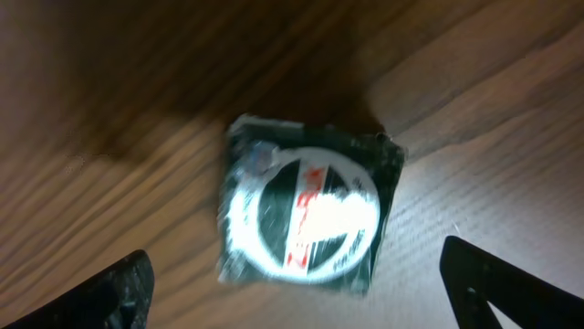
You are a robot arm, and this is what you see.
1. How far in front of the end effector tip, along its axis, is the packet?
approximately 2.0 centimeters
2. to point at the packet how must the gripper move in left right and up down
right by 0.8 centimeters; up by 2.2 centimeters
